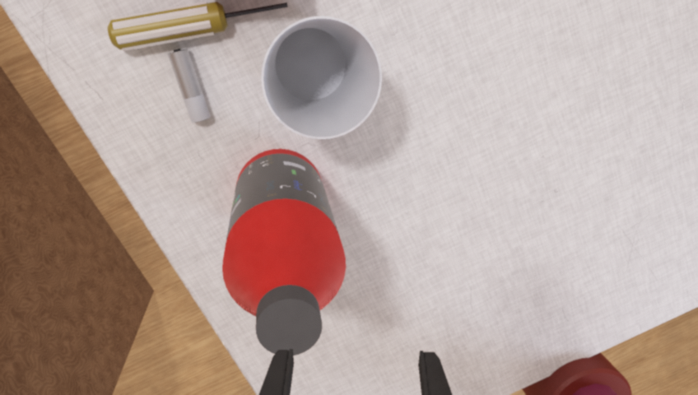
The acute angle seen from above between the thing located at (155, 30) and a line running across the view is 9 degrees.
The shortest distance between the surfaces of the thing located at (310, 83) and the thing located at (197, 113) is 5.3 centimetres.
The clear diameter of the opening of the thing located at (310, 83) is 6.8 centimetres.
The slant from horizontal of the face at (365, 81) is 85 degrees.
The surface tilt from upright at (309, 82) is 90 degrees.
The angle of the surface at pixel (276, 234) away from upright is 28 degrees.
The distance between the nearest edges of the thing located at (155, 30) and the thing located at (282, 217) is 9.1 centimetres.
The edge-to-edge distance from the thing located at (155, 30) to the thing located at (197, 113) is 0.5 centimetres.
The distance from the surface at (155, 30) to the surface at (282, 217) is 16.9 centimetres.
